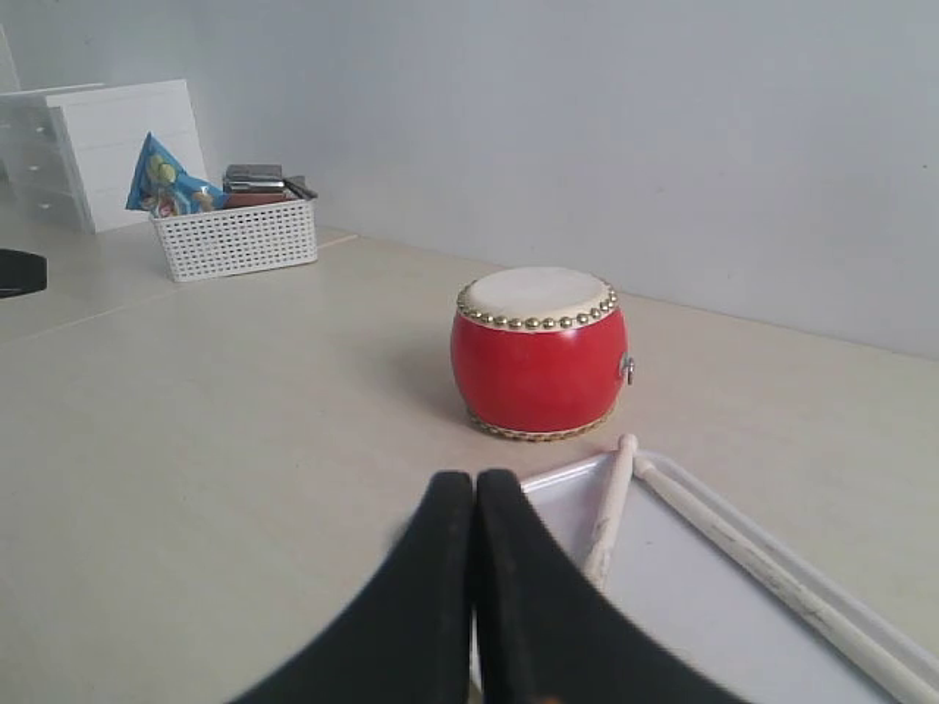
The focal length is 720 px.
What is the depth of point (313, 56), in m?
1.091
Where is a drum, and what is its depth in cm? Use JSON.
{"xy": [539, 355], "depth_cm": 51.4}
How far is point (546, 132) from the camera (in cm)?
83.5
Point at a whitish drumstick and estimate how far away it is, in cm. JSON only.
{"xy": [816, 612], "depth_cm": 37.2}
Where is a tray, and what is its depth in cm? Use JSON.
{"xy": [672, 583], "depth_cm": 40.5}
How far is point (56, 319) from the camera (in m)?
0.899
